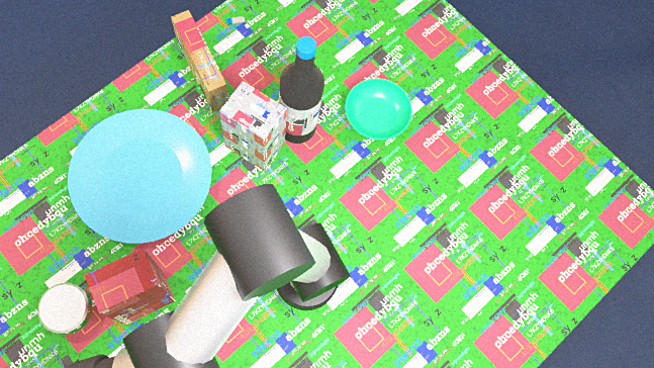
How far back from the lens is the box at (254, 125)?
Answer:
1033 millimeters
From where the camera stands, is the surface at (548, 214) or the can at (65, 308) closer?
Answer:
the can at (65, 308)
If you stretched a string from the bottle at (301, 92) straight to the box at (254, 125), how long would it be?
Answer:
98 millimeters
Can you tell if the surface at (323, 287) is closer to the camera than the surface at (212, 104)? Reply YES or NO.
Answer:
YES
I want to know how far the can at (65, 308) is from the surface at (169, 24).
Answer:
1299 millimeters
What is the distance between the camera and the bottle at (301, 92)?
Answer:
1015 millimeters
